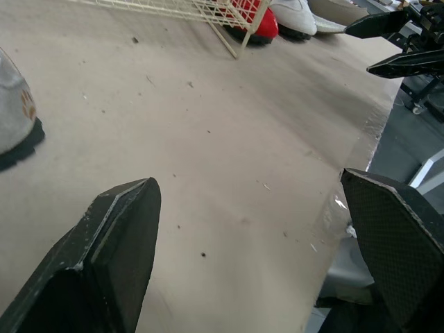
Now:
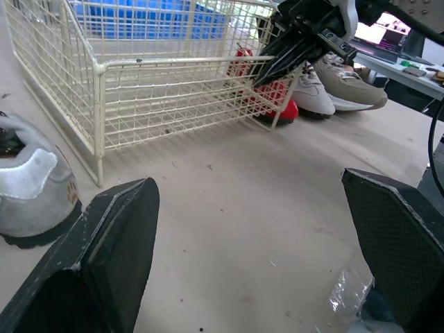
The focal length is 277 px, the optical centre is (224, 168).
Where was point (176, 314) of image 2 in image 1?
[174, 241]
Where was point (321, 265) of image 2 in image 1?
[311, 187]
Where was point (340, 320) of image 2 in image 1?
[332, 236]
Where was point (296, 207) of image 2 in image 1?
[284, 130]
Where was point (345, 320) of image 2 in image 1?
[335, 237]
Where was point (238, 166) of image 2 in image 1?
[221, 85]
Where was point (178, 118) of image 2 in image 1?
[147, 25]
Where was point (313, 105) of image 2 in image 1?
[295, 21]
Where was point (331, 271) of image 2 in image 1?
[321, 193]
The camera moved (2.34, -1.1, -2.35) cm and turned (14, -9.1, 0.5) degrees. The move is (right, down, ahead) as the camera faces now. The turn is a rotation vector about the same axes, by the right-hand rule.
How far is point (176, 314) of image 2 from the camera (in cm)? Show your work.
Match in image 1: (174, 241)
Lens distortion: small
Without the rotation = (174, 241) rotated by (-14, 9.1, -0.5) degrees = (217, 318)
Parallax in x = 217 - 176 = 41 px
Pixels from centre = 217 - 224 = -7 px
Depth = (focal length · move right - pixels from centre · move ahead) / parallax = (277 · 2.34 - (-7) · (-2.35)) / 41 = (648.18 - 16.45) / 41 = 631.73 / 41 = 15.4 cm
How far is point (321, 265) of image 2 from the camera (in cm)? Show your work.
Match in image 1: (311, 187)
Lens distortion: small
Without the rotation = (311, 187) rotated by (-14, 9.1, -0.5) degrees = (369, 261)
Parallax in x = 369 - 321 = 48 px
Pixels from centre = 369 - 224 = 145 px
Depth = (focal length · move right - pixels from centre · move ahead) / parallax = (277 · 2.34 - 145 · (-2.35)) / 48 = (648.18 - (-340.75)) / 48 = 988.93 / 48 = 20.6 cm
